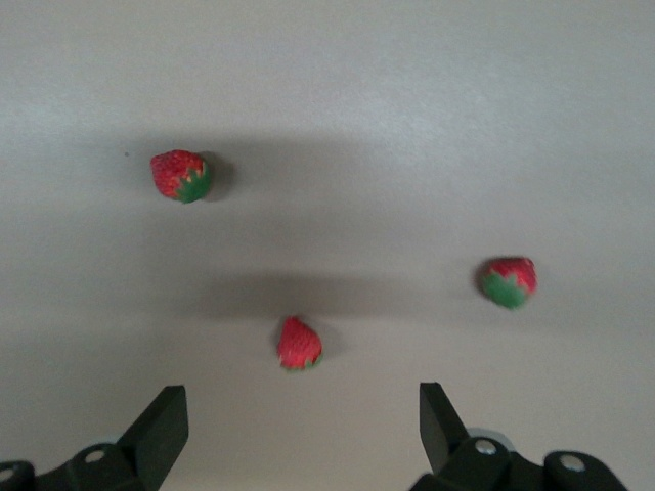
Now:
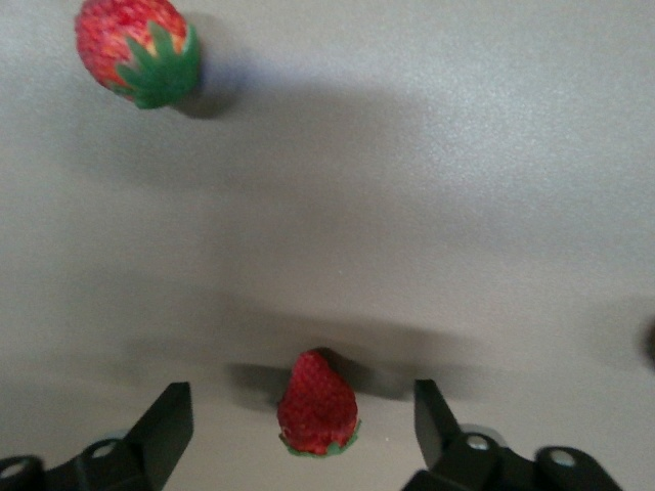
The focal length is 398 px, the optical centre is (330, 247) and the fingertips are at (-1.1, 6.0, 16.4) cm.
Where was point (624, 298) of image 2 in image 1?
[463, 256]
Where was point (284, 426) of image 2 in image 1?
[282, 355]
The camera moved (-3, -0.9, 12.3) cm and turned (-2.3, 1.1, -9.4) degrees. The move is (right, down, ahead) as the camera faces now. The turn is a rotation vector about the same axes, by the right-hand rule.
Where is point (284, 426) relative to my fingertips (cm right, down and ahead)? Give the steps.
Match in image 1: (282, 355)
Lens distortion: small
Without the rotation = (282, 355) rotated by (2.3, -1.1, 9.4) degrees = (259, 329)
Disparity in y = 329 - 426 = -97 px
Pixels from centre = 329 - 247 = 82 px
Depth = (focal length * move down - pixels from centre * move ahead) / disparity = (398 * (-0.9) - 82 * 12.3) / (-97) = (-358.2 - 1008.6) / (-97) = -1366.8 / (-97) = 14.1 cm
Right of the camera = (x - centre x) * depth / focal length = (284 - 330) * 14.1 / 398 = -1.6 cm
Down from the camera = (y - centre y) * depth / focal length = (426 - 247) * 14.1 / 398 = 6.3 cm
Offset = (right, down, depth) - fingertips = (-1.6, 6.3, 14.1) - (-1.1, 6.0, 16.4) = (-0.5, 0.3, -2.3) cm
Between the fingers? yes
